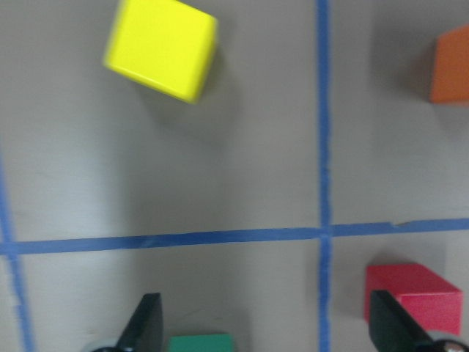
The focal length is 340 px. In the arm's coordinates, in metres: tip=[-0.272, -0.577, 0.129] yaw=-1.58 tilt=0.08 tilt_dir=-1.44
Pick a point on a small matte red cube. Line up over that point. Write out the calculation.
Small matte red cube: at (426, 295)
Where the gripper would land: (240, 228)
Offset right in the picture ≈ 0.139 m
Offset up in the picture ≈ -0.048 m
Picture right, in the arm's axes = (cos(yaw), sin(yaw)) = (cos(-1.58), sin(-1.58)) = (-0.009, -1.000)
Picture up, in the arm's axes = (-sin(yaw), cos(yaw)) = (1.000, -0.009)
Move = offset right * picture right + offset up * picture up = 0.139 * (-0.009, -1.000) + (-0.048) * (1.000, -0.009) = (-0.049, -0.139) m
New position = tip + move = (-0.272, -0.577) + (-0.049, -0.139) = (-0.321, -0.716) m
Length of the move = sqrt((-0.049)^2 + (-0.139)^2) = 0.147 m
Already lined up (within 0.02 m)? 0.147 >= 0.02, so no
